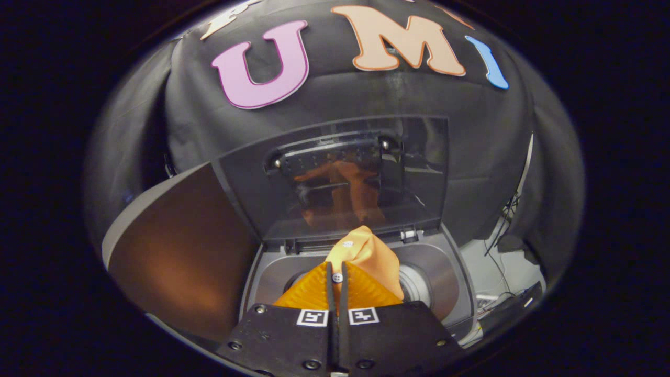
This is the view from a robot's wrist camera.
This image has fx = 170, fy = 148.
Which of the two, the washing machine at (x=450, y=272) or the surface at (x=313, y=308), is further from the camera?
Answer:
washing machine at (x=450, y=272)
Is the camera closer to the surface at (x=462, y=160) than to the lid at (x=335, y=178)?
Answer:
No
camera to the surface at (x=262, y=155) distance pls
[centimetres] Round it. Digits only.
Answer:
21
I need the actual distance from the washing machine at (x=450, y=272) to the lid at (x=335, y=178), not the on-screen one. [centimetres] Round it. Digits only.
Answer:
25
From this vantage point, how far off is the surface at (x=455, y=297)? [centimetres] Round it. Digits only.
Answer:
16
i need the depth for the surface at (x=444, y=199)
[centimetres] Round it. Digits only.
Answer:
26
